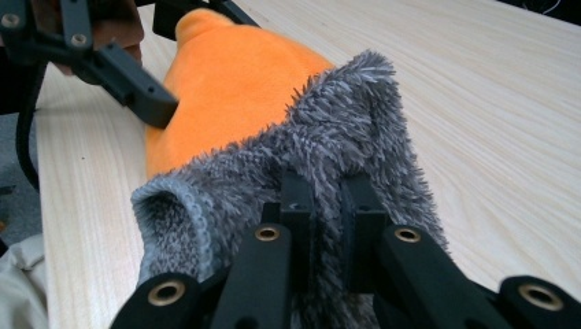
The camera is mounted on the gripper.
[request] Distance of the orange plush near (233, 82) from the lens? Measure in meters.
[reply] 0.140 meters
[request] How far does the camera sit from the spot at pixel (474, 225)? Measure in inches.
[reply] 7.5 inches
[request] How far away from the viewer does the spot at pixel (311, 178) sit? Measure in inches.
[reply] 3.5 inches
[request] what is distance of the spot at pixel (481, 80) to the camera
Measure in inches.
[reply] 11.9 inches
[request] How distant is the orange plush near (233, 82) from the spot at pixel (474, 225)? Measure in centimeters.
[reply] 17.2 centimeters
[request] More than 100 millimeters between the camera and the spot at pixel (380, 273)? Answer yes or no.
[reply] no
